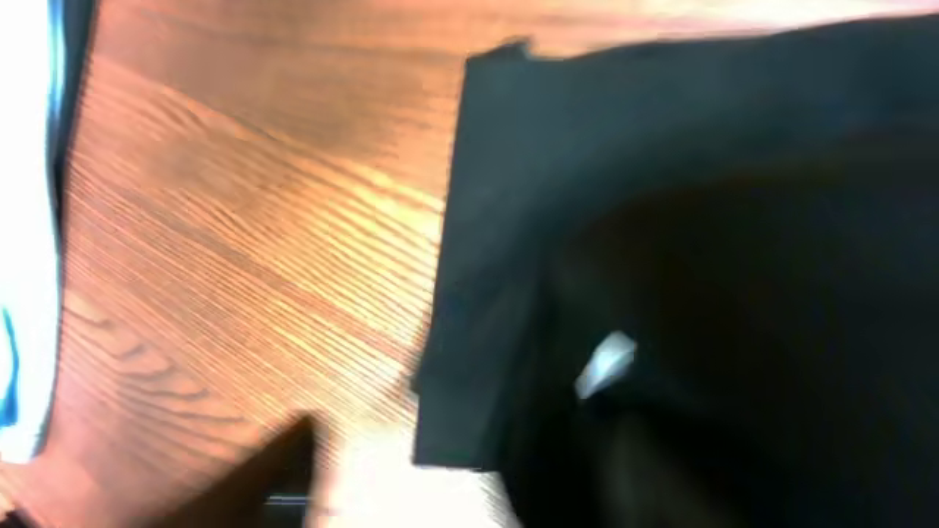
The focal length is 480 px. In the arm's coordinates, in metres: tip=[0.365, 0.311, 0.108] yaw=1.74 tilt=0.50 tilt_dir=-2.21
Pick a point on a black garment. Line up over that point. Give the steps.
Black garment: at (738, 159)
Where the gripper would land: (563, 326)
Gap right in the image ~ 0.063 m
Gap up in the image ~ 0.067 m
Image right, in the arm's axes = (cos(yaw), sin(yaw)) = (cos(1.74), sin(1.74)) = (-0.168, 0.986)
Image up, in the arm's axes = (-sin(yaw), cos(yaw)) = (-0.986, -0.168)
Move = gap right * image right + gap up * image up = 0.063 * (-0.168, 0.986) + 0.067 * (-0.986, -0.168) = (-0.077, 0.051) m
Target = tip + move = (0.365, 0.311) + (-0.077, 0.051) = (0.288, 0.362) m
Distance to move = sqrt((-0.077)**2 + 0.051**2) = 0.092 m
Lined up already (within 0.02 m)? 0.092 >= 0.02, so no
